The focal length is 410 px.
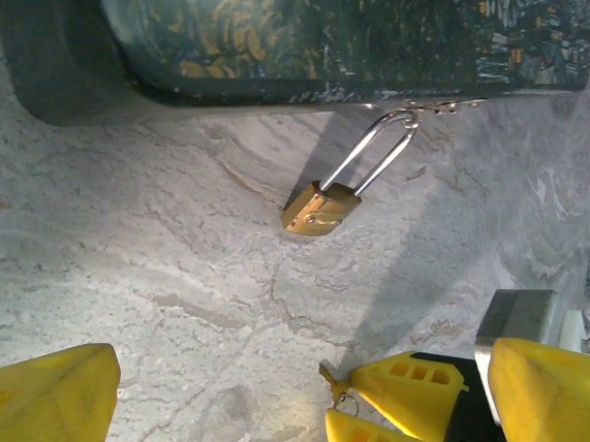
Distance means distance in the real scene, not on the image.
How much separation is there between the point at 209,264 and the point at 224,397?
62mm

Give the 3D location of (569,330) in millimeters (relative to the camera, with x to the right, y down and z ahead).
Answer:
(85, 34, 127)

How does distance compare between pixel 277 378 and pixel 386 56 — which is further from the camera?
pixel 277 378

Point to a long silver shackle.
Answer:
(383,149)

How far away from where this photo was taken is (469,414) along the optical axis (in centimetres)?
17.0

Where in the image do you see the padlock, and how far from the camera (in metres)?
(319, 209), 0.179 metres

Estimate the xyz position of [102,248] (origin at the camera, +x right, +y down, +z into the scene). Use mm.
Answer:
(-67, 9, 139)

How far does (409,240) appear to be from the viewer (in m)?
0.266

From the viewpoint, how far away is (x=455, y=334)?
0.317m

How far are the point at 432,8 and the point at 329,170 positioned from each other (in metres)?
0.110

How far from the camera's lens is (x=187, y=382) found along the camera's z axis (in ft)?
0.554

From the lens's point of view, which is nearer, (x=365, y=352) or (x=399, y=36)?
(x=399, y=36)

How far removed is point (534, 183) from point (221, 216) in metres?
0.358

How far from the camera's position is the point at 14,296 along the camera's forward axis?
123 millimetres

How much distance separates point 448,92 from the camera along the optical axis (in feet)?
0.384

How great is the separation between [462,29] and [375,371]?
168 mm

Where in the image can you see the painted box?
(300, 25)

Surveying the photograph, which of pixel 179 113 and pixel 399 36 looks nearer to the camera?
pixel 179 113

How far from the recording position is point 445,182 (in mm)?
286

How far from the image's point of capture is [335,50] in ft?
0.280
